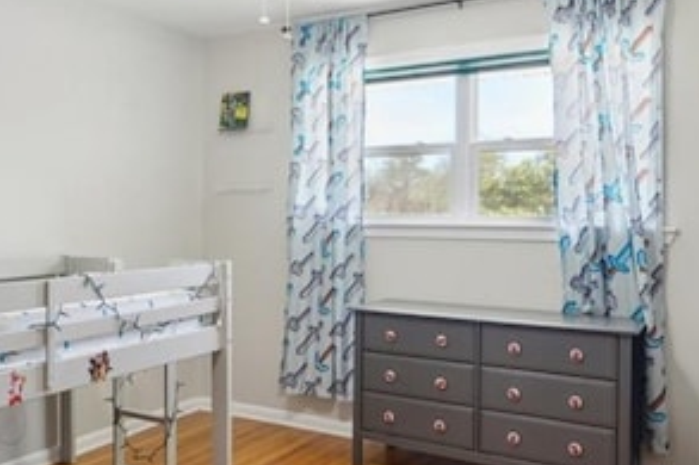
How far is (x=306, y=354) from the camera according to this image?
414cm

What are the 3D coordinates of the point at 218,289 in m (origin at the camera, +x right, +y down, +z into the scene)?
(-0.60, 0.25, 3.16)

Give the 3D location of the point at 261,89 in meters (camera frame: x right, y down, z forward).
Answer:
(-0.55, -0.87, 4.29)

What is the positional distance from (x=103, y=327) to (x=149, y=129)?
5.91ft

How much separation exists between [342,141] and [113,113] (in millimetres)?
1280

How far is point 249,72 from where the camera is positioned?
4.33 m

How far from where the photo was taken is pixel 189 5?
3770 mm

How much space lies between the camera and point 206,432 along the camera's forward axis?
13.4ft

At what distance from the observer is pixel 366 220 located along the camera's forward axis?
4051mm

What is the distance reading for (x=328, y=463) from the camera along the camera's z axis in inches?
144

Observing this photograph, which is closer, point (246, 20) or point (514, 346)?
point (514, 346)

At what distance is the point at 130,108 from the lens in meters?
3.92

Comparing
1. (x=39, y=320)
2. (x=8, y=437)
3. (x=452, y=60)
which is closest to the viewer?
(x=39, y=320)

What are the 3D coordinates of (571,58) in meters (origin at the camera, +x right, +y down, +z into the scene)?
(1.01, -0.82, 3.49)

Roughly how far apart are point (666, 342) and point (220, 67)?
2866 mm

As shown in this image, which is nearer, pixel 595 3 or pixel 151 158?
pixel 595 3

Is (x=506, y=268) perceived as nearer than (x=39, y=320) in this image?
No

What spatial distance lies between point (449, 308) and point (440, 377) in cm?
37

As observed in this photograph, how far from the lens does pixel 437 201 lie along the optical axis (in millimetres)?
3949

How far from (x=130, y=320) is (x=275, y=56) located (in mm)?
2129

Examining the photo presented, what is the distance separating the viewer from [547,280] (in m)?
3.63

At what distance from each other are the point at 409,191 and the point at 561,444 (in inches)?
59.0

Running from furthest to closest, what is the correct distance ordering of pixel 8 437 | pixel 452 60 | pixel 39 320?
pixel 452 60 > pixel 8 437 > pixel 39 320
